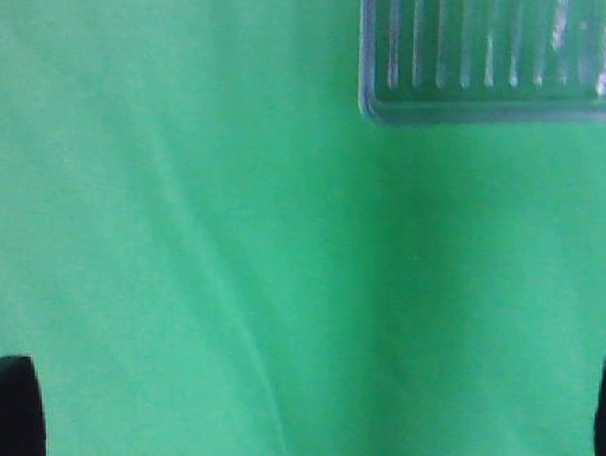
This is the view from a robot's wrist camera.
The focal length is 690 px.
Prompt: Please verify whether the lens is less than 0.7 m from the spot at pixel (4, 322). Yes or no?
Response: yes

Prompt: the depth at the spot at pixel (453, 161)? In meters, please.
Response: 0.323 m.

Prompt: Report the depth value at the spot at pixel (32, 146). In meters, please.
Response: 0.321 m from the camera.

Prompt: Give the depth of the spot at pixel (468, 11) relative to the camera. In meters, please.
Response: That's 0.309 m.

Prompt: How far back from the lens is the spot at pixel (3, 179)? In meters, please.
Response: It's 0.324 m away.

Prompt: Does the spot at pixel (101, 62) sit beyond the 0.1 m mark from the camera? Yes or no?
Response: yes

